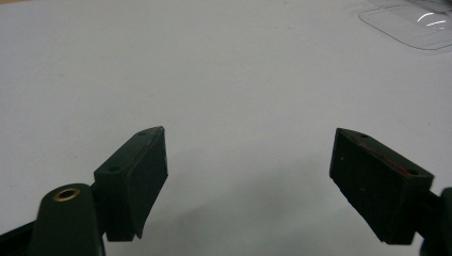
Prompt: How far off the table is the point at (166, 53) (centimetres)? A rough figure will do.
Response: Around 0 centimetres.

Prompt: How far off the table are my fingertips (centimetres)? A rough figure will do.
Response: Around 3 centimetres.

